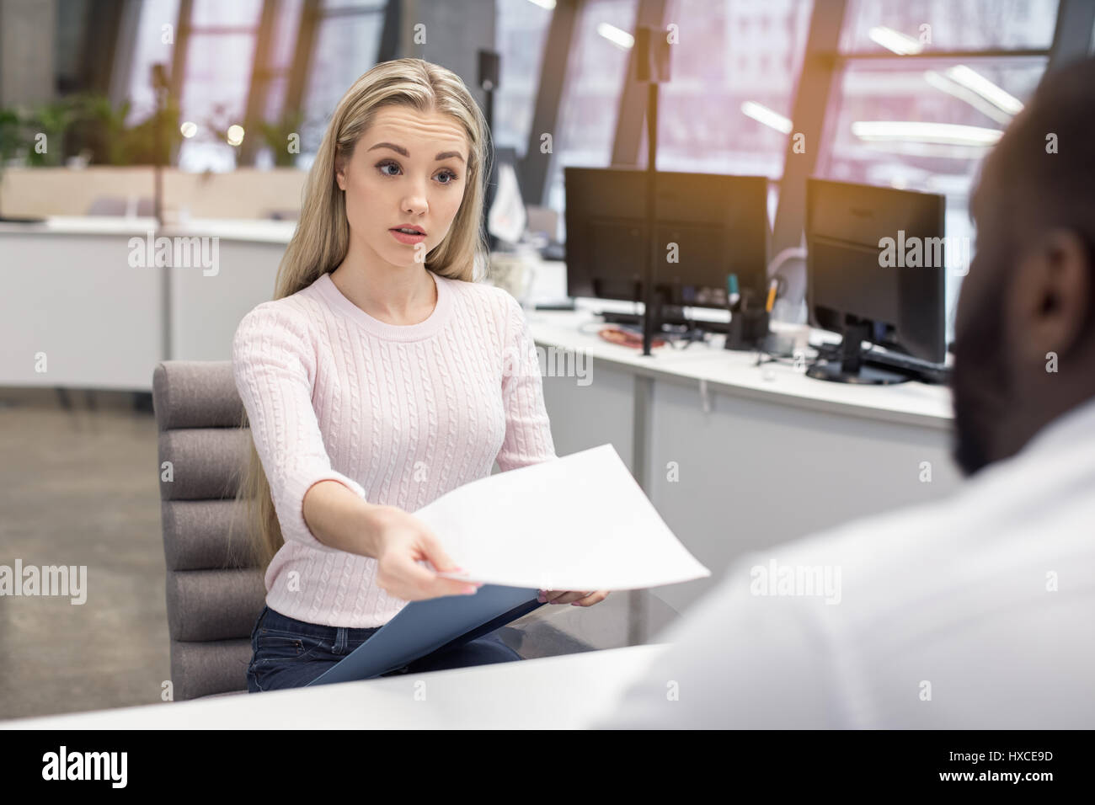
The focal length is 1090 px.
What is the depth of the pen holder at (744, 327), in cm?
323.2
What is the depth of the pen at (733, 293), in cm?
328.5
